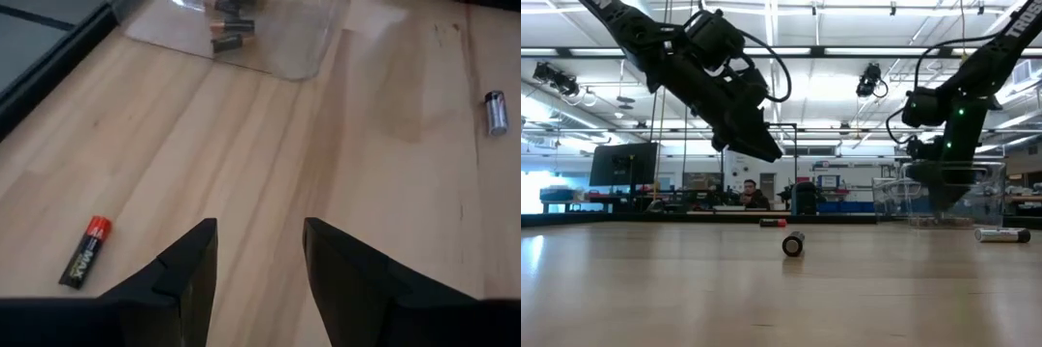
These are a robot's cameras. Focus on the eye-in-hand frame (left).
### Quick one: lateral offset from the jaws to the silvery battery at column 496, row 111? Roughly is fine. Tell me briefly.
It's 23 centimeters right.

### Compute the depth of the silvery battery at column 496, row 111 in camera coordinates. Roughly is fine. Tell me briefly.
Close to 28 centimeters.

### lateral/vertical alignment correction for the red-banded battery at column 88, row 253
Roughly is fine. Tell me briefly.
The move is 10 centimeters left and 6 centimeters down.

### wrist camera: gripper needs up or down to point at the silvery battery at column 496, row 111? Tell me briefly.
Up, in its own frame.

